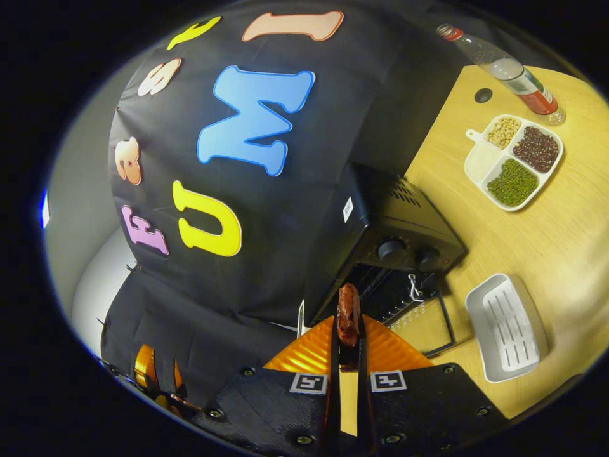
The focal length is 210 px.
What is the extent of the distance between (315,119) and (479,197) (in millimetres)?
415

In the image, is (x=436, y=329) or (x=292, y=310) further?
(x=292, y=310)

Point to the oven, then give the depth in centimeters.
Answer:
(400,228), 22.3 centimeters

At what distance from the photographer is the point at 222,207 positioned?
2.082 feet

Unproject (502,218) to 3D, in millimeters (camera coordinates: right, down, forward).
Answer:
(268, -19, 178)

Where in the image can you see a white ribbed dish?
(506,327)

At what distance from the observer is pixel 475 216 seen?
0.236m

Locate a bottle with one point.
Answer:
(511, 70)

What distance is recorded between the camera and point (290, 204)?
1.988 ft

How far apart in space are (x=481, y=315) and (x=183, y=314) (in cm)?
145.6

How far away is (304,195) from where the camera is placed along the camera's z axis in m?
0.583

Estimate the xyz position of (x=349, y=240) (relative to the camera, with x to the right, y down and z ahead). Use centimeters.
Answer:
(5.9, 1.8, 26.5)

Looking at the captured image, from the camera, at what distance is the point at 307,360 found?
7.9 centimetres

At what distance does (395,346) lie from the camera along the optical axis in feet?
0.268

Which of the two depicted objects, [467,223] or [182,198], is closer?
[467,223]

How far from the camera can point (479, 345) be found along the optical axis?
0.132 metres

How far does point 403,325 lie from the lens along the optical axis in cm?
34.1

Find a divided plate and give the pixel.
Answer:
(513,160)

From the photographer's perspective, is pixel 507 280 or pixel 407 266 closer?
pixel 507 280

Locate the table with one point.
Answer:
(571, 209)

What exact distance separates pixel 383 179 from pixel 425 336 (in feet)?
1.131

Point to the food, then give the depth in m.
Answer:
[348, 314], 0.111 m

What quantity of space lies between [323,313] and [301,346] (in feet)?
1.076
